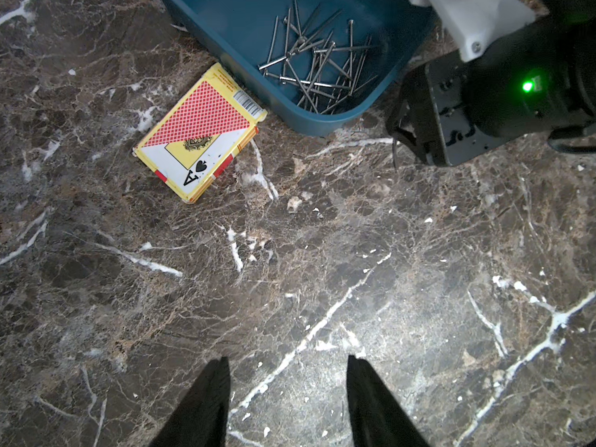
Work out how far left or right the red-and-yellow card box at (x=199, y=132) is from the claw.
8.2 cm left
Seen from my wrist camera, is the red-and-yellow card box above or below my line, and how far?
4.4 cm up
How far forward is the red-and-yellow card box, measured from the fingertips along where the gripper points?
18.8 cm
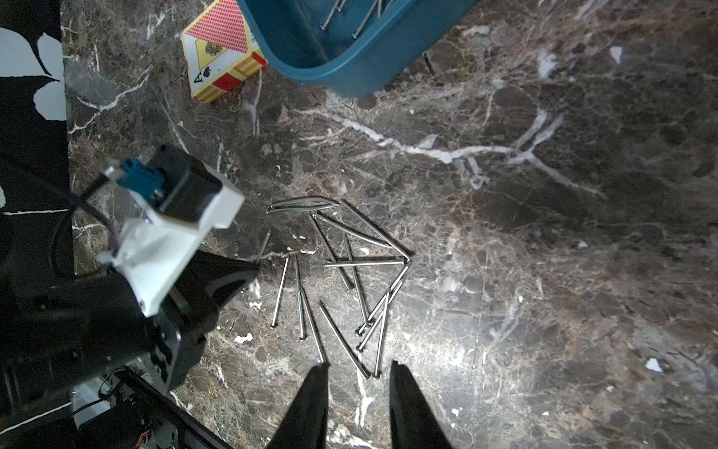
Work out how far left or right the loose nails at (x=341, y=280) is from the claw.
1.3 cm left
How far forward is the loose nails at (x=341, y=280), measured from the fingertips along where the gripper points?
11.6 cm
